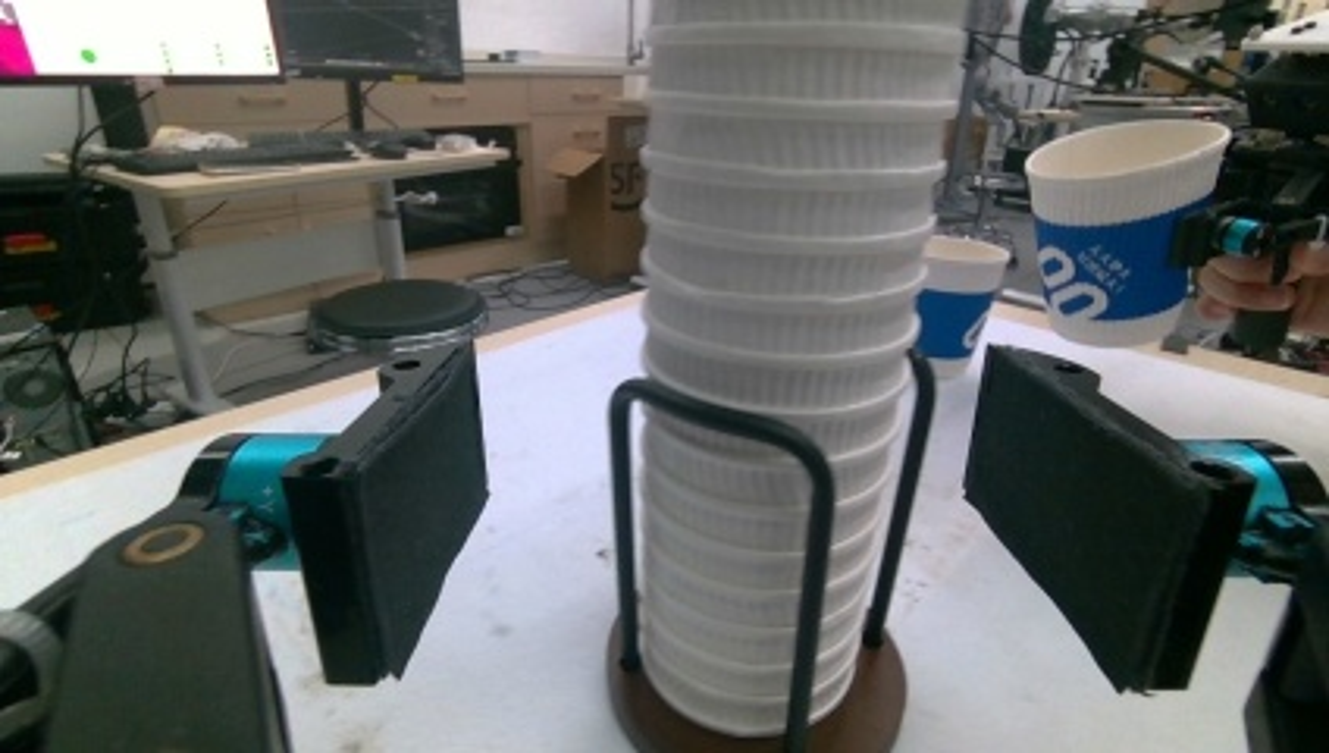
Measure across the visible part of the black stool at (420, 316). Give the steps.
Real size ≈ 30.6 cm
Edges: (311, 316), (487, 316)
Apparent size = 487 − 311 = 176 px
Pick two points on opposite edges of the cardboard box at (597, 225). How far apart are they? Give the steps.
Real size ≈ 50.6 cm
Edges: (597, 152), (597, 280)
Apparent size = 280 − 152 = 128 px
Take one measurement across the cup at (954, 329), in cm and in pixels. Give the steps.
Real size ≈ 10.9 cm
Edges: (946, 379), (969, 240)
Apparent size = √((969 − 946)² + (379 − 240)²) = 141 px
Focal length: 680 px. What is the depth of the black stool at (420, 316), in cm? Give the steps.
Depth = focal length × real size ÷ apparent size = 680 × 30.6 ÷ 176 = 118.2 cm
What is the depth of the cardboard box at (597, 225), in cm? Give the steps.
Depth = focal length × real size ÷ apparent size = 680 × 50.6 ÷ 128 = 268.8 cm
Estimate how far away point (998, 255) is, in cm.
49.1
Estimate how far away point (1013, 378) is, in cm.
9.0
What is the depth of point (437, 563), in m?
0.08
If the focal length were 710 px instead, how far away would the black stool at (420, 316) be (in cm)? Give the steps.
Depth = focal length × real size ÷ apparent size = 710 × 30.6 ÷ 176 = 123.4 cm
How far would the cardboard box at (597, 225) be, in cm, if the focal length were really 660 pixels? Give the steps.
Depth = focal length × real size ÷ apparent size = 660 × 50.6 ÷ 128 = 260.9 cm
